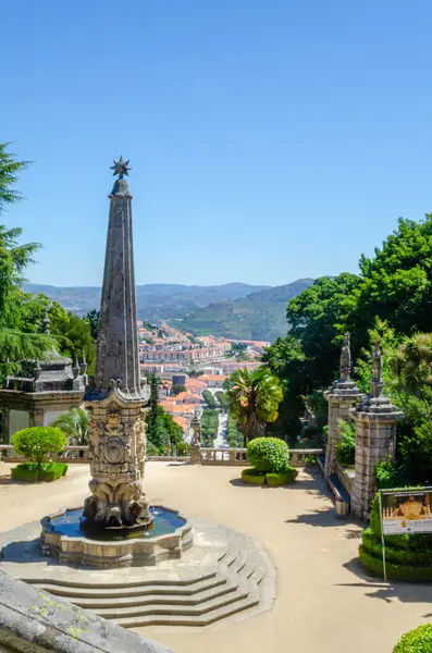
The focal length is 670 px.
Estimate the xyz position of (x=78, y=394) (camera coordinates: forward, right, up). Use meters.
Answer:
(30.08, -6.16, -3.05)

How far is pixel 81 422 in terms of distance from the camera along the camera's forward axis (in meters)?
27.8

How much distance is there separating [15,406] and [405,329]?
17775mm

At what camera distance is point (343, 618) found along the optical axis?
41.3ft

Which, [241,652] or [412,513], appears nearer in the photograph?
[241,652]

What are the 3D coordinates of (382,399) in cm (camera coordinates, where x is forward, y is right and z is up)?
(1862, 463, -204)

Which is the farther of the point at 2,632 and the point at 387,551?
the point at 387,551

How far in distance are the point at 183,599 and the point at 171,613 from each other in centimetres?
39

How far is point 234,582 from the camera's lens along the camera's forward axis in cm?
1388

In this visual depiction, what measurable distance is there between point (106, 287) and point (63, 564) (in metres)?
6.18

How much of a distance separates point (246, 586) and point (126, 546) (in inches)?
105

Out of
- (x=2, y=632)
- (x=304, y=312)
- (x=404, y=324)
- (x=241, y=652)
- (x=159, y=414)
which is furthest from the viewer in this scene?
(x=159, y=414)

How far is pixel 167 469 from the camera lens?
25938mm

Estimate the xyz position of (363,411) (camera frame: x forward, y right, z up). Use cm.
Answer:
(1858, 411, -237)

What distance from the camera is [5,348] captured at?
27188 millimetres

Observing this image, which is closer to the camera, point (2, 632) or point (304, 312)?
point (2, 632)

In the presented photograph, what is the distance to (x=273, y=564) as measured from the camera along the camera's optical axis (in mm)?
15602

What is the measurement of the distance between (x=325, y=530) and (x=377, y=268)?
2141 centimetres

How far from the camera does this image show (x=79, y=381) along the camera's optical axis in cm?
3036

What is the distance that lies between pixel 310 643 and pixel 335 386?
44.4ft

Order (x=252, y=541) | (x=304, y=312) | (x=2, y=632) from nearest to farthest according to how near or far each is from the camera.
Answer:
(x=2, y=632) < (x=252, y=541) < (x=304, y=312)

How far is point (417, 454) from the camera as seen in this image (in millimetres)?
17953

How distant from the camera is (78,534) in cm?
1498
